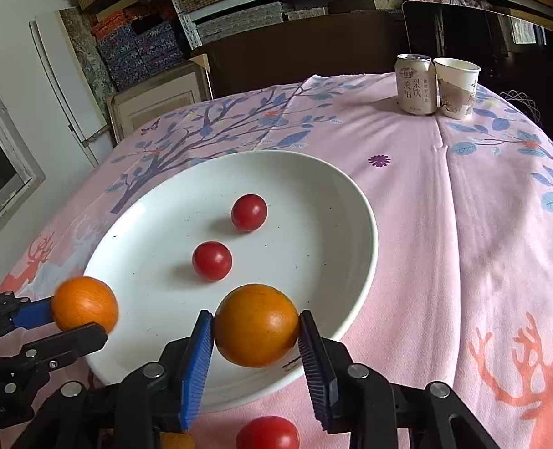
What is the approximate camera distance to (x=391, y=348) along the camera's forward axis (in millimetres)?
149

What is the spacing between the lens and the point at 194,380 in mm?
76

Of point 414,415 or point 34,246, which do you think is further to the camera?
point 34,246

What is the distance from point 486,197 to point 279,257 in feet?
0.683

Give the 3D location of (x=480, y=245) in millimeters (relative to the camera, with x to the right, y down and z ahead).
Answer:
(165, 13, 182)

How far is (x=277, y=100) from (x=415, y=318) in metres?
0.477

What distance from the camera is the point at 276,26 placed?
38.02 inches

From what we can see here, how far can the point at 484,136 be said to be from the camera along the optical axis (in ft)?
0.930

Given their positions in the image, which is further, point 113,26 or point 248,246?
point 113,26

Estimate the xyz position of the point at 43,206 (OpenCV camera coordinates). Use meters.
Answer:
(-1.111, -0.113, 1.008)

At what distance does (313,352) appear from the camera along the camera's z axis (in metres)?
0.090

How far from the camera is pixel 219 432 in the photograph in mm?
133

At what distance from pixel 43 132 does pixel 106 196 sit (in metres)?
1.115

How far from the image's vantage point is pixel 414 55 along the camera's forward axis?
1.120 ft

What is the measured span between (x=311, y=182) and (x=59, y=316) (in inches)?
8.97

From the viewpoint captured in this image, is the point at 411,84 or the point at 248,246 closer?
the point at 248,246

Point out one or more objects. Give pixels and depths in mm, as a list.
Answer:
- pink tablecloth [482, 233]: 189 mm
- drink can [416, 83]: 336 mm
- paper cup [456, 88]: 306 mm
- red tomato [267, 441]: 107 mm

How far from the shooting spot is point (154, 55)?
1.193 meters
